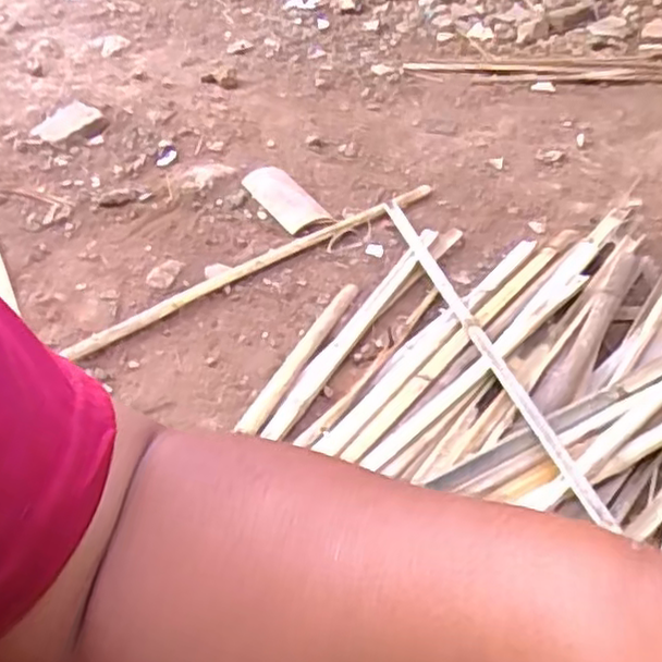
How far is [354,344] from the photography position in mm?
1078

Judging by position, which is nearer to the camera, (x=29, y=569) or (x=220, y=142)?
(x=29, y=569)

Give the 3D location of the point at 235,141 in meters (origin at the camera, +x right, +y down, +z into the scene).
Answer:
(-0.201, -0.400, 1.576)

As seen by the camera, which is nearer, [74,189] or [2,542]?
[2,542]

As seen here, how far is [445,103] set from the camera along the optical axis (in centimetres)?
171.6

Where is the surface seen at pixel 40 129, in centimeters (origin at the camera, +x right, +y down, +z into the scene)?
(-59.9, -41.7, 153.0)

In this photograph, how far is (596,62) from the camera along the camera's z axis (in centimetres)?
180.2

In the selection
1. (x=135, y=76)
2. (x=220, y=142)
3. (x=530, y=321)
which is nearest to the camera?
(x=530, y=321)

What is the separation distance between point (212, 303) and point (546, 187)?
662mm

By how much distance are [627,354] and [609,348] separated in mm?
41

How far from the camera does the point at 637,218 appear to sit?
1.26 meters

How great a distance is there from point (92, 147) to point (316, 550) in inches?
55.83

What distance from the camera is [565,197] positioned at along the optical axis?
1.38 metres

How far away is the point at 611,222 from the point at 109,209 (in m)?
0.86

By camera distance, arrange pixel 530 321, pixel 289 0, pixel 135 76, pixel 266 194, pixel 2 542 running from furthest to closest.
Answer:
pixel 289 0 → pixel 135 76 → pixel 266 194 → pixel 530 321 → pixel 2 542

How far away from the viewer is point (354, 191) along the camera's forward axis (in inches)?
54.45

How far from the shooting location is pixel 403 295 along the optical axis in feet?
3.75

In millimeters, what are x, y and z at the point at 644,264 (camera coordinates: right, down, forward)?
(483, -104, 1188)

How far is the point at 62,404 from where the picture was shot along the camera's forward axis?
267 mm

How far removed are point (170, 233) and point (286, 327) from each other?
0.33m

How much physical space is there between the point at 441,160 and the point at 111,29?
103.3 centimetres

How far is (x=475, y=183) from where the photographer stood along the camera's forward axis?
141.5 centimetres

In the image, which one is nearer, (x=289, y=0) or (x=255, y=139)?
(x=255, y=139)
